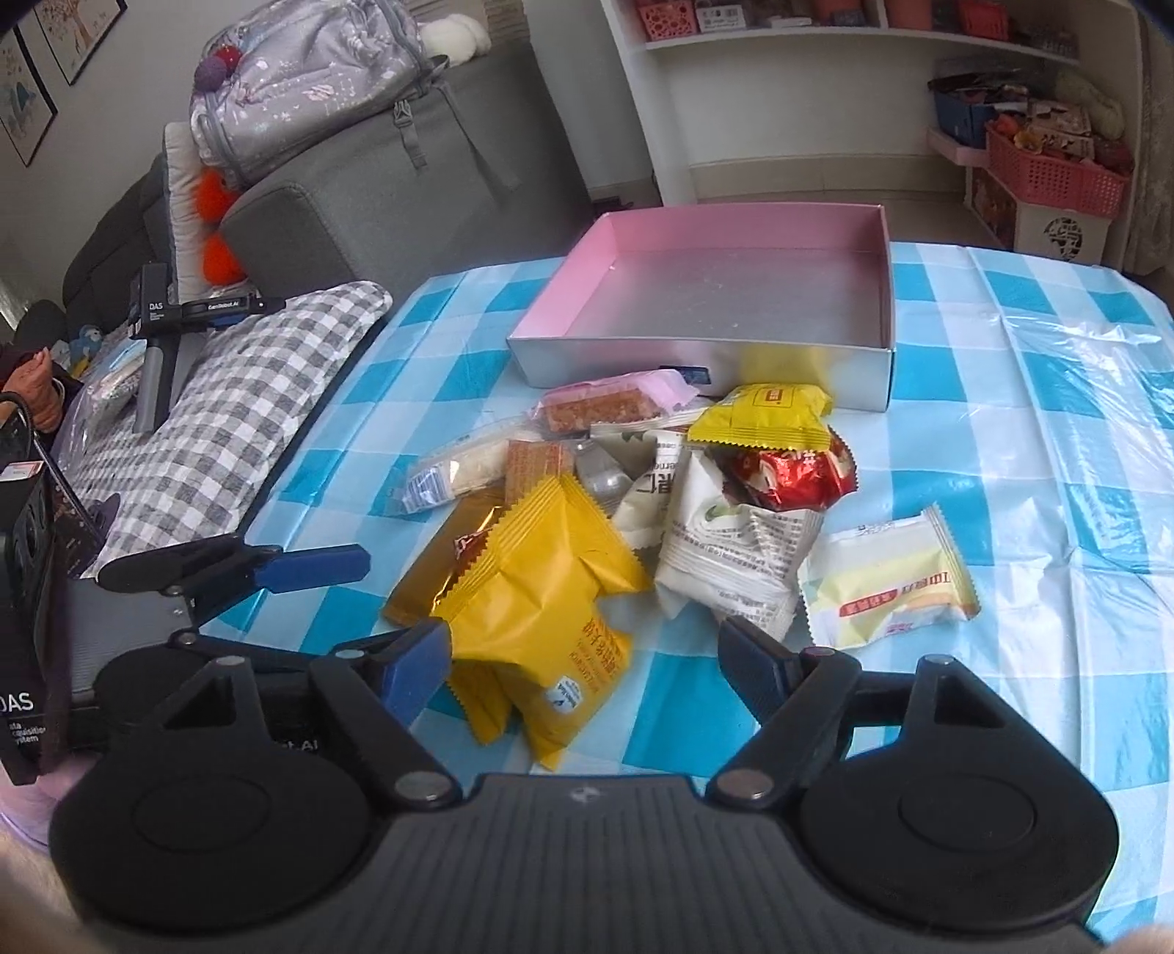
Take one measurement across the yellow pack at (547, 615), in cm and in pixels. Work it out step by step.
Actual span ≈ 11.4 cm
Endpoints: (470, 724), (611, 527)
Apparent span = √((611 - 470)² + (724 - 527)²) = 242 px
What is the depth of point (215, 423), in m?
0.397
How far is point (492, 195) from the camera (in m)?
0.774
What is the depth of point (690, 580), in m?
0.209
